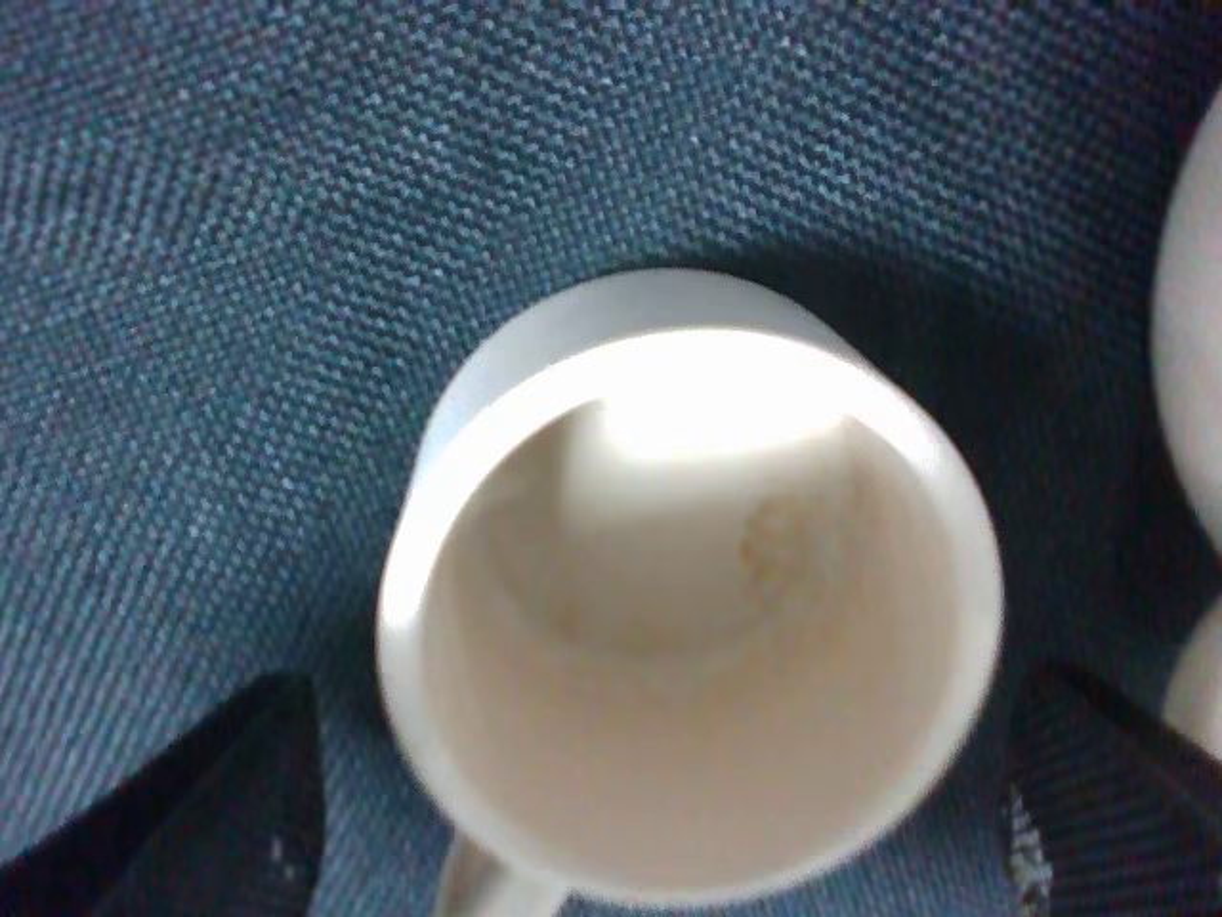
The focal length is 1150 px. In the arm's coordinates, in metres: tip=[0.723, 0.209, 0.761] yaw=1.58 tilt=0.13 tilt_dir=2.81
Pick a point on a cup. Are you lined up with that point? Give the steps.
Cup: at (688, 595)
Spot straight below the gripper: (653, 748)
Offset right in the image ≈ 0.005 m
Offset up in the image ≈ 0.011 m
Image right, in the arm's axes = (cos(yaw), sin(yaw)) = (cos(1.58), sin(1.58)) = (-0.009, 1.000)
Image up, in the arm's axes = (-sin(yaw), cos(yaw)) = (-1.000, -0.009)
Move = offset right · image right + offset up · image up = 0.005 · (-0.009, 1.000) + 0.011 · (-1.000, -0.009) = (-0.011, 0.005) m
New position = tip + move = (0.723, 0.209) + (-0.011, 0.005) = (0.712, 0.214) m
Length of the move = √((-0.011)² + 0.005²) = 0.012 m
Lined up (within 0.02 m)? 0.012 < 0.02, so yes
